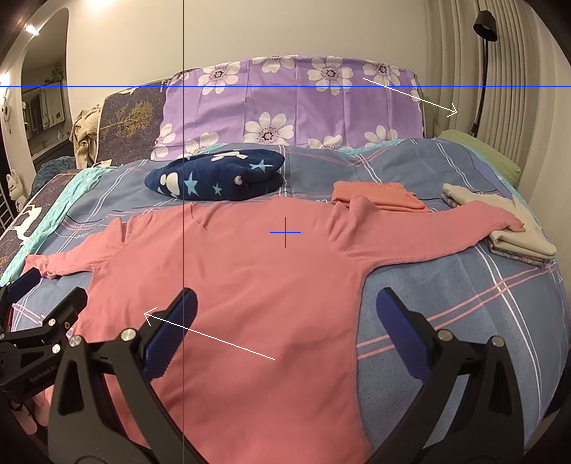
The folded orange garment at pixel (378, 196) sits 41.6 cm from the camera.
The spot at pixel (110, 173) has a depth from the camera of 64.5 cm.
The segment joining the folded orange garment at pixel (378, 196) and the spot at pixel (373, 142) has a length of 73.0 cm.
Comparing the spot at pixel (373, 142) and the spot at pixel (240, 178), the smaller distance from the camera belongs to the spot at pixel (240, 178).
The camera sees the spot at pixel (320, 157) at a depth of 74.3 cm.
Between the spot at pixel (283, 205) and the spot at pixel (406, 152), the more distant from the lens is the spot at pixel (406, 152).
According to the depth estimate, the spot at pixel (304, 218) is 37.2 cm from the camera.
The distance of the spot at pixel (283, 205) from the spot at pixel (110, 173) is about 74.9 cm.
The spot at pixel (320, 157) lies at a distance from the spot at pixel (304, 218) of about 44.5 cm.
